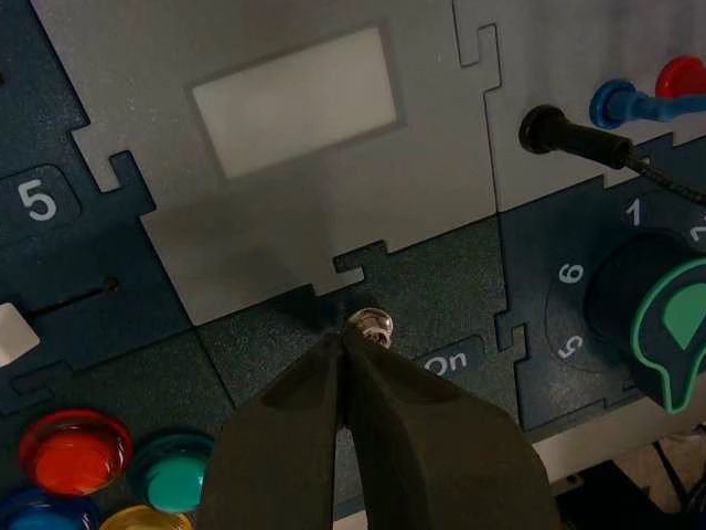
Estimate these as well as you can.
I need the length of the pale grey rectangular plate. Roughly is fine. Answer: Along its longest axis, the pale grey rectangular plate measures 5 cm.
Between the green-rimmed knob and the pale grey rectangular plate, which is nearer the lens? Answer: Comparing how far the pale grey rectangular plate and the green-rimmed knob are from the camera, the nearer is the pale grey rectangular plate.
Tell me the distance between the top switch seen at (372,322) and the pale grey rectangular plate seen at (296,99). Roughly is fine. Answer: From the top switch to the pale grey rectangular plate it is 7 cm.
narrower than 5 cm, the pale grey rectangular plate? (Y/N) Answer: Y
